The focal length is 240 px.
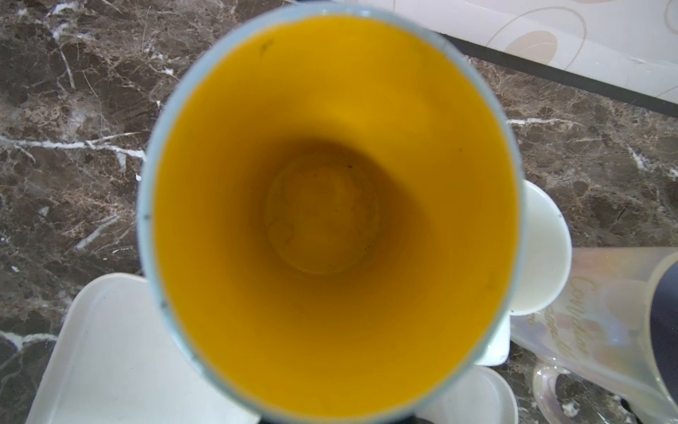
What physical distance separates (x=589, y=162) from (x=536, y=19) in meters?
0.16

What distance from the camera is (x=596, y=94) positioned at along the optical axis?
269mm

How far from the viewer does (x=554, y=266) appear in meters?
0.15

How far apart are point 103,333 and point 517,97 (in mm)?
456

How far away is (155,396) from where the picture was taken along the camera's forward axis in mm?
195

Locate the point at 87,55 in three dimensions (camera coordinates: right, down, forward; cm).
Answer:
(-25.3, -14.5, 23.8)

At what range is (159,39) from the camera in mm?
246

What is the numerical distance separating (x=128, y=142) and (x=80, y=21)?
137 mm

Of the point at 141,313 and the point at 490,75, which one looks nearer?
the point at 141,313

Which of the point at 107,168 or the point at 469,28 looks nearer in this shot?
the point at 107,168

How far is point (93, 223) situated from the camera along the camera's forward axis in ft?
0.70

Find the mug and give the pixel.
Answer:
(330,220)

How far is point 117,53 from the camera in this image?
24.0 centimetres

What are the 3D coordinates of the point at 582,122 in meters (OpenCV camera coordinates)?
(0.271, -0.091, 0.263)

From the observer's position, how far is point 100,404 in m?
0.19

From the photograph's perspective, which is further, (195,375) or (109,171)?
(109,171)

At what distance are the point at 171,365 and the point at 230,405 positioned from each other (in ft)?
0.19

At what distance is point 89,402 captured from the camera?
191mm
